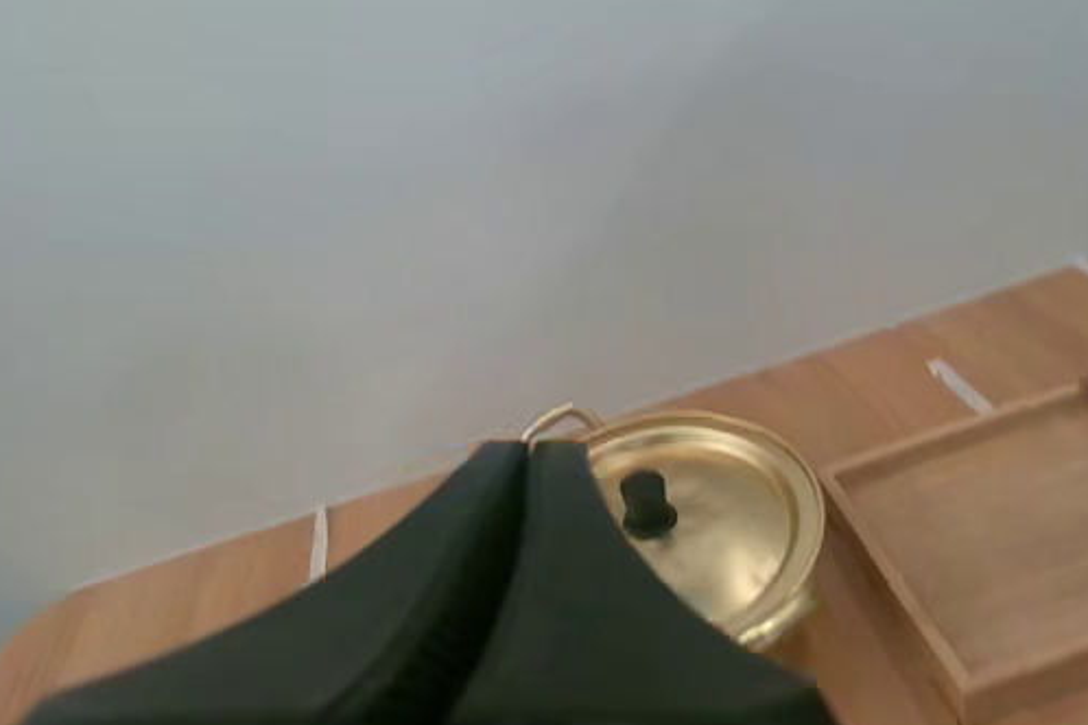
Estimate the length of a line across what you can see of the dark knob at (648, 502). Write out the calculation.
Physical size ~ 3.2 cm
Endpoints: (646, 470), (651, 537)
Apparent size = sqrt((651 - 646)**2 + (537 - 470)**2) = 67 px
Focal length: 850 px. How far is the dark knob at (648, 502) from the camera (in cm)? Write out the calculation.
Depth = focal length * physical size / apparent size = 850 * 3.2 / 67 = 40.6 cm
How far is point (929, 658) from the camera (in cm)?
38.9
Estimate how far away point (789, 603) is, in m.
0.34
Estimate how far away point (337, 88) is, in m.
0.50
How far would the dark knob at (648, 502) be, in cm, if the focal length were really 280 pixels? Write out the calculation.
Depth = focal length * physical size / apparent size = 280 * 3.2 / 67 = 13.4 cm
